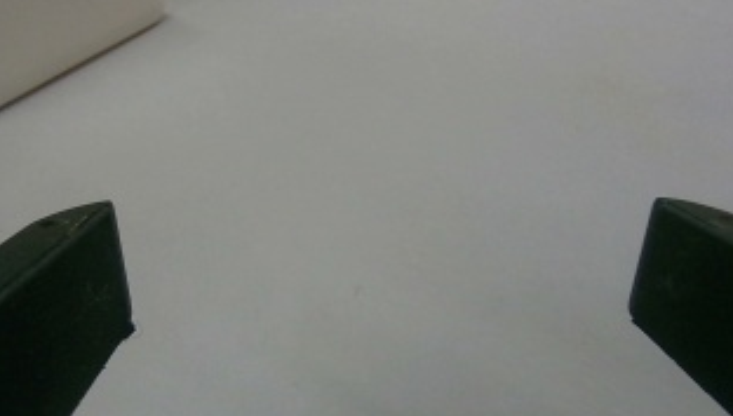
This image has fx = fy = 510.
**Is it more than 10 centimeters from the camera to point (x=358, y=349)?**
yes

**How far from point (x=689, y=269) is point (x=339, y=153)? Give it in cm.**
19.5 centimeters

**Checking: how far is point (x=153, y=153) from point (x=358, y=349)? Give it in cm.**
19.2 centimeters

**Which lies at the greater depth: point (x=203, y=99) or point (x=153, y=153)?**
point (x=203, y=99)

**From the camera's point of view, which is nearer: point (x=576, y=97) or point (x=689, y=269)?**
point (x=689, y=269)

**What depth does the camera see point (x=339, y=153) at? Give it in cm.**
26.2 centimeters

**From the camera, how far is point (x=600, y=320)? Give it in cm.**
16.4 centimeters

